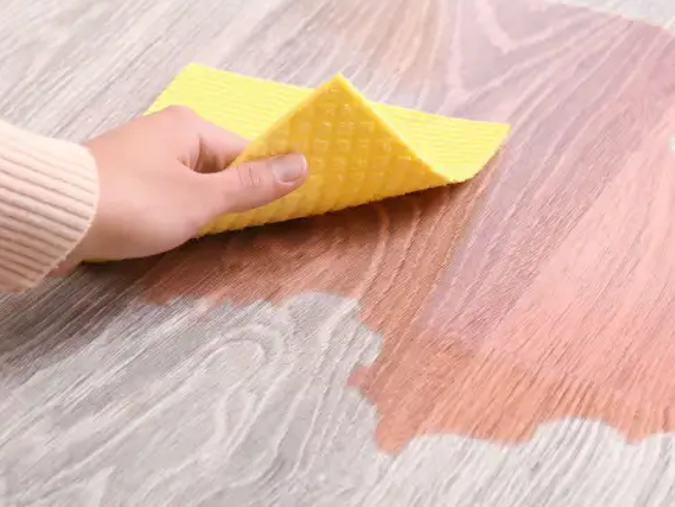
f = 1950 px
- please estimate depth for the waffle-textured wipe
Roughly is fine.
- Approximately 982 millimetres.
